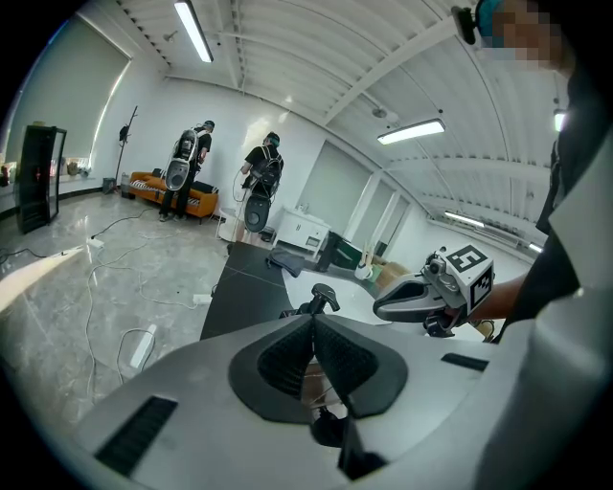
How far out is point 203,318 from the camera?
86.5 centimetres

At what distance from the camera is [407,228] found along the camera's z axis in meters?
4.138

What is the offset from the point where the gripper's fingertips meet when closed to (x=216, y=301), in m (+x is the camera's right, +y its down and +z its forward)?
(-0.192, 0.063, 0.143)

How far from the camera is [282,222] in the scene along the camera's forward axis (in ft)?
9.226

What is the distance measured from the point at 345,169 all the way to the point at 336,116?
123.5cm

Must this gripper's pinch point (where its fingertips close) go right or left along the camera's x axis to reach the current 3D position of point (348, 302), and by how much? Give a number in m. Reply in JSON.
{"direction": "right", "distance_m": 0.156}

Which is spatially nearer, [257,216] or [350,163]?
[257,216]

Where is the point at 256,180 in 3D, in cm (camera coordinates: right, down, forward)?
(-57.5, -71.2, 147.4)

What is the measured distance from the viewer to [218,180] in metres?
2.547

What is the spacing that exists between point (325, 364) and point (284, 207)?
3.027 m

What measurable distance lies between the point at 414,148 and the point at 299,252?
316.9cm

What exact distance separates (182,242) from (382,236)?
4.713 metres

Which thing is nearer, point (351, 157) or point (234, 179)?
point (234, 179)

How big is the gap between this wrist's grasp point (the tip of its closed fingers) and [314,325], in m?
0.012

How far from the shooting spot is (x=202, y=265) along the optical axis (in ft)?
4.524

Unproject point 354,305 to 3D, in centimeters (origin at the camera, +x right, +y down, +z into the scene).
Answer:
(19.3, 25.4, 55.8)

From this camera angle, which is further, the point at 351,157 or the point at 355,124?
the point at 351,157

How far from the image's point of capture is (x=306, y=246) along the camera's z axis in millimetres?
3132

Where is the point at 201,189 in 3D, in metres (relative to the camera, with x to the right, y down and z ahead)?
(-2.153, -1.126, 2.434)

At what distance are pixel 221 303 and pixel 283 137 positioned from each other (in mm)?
3322

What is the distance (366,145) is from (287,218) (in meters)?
2.541

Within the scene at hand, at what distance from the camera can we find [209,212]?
8.080ft

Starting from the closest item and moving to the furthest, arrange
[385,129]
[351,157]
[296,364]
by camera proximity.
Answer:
[296,364] → [385,129] → [351,157]

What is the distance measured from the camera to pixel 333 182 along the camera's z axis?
3246 mm

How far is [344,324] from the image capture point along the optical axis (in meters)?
0.089

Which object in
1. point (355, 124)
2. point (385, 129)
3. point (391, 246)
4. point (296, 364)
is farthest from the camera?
point (391, 246)

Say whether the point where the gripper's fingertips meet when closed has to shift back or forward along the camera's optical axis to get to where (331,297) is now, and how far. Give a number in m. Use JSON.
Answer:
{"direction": "forward", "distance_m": 0.092}
